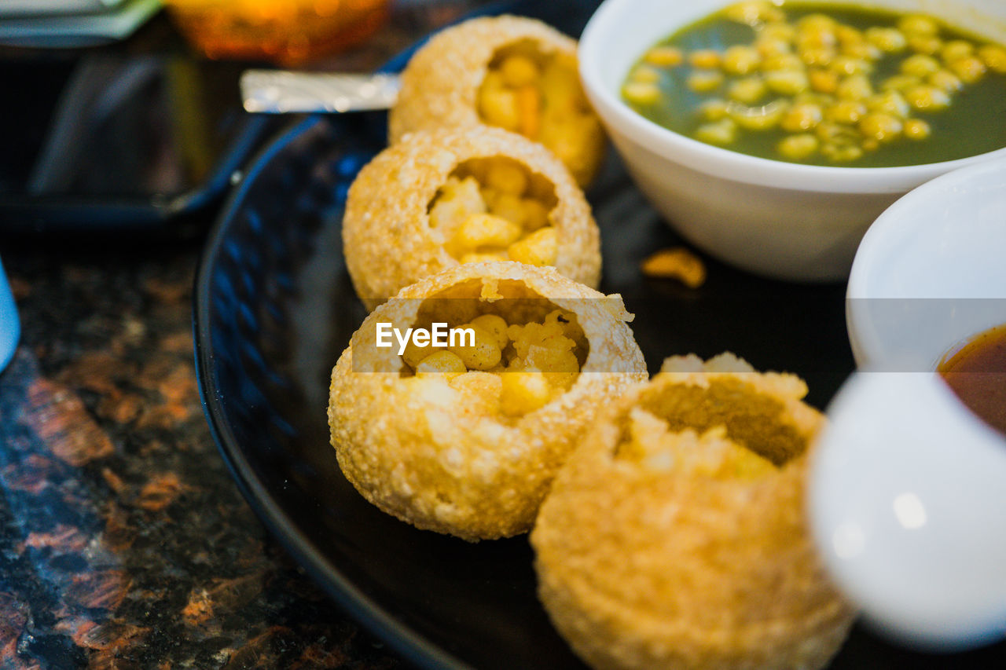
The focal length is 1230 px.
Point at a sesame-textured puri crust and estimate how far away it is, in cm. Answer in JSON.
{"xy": [460, 437], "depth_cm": 18.5}
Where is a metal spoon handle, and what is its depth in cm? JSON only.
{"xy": [315, 92], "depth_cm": 28.5}
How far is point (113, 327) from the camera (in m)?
0.259
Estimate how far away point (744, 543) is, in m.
0.158
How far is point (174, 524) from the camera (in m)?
0.216
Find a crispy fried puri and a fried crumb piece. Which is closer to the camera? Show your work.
Crispy fried puri: pixel (692, 527), depth ≈ 15.9 cm
Fried crumb piece: pixel (675, 267), depth ≈ 25.0 cm
Depths: 15.9 < 25.0
Closer: crispy fried puri
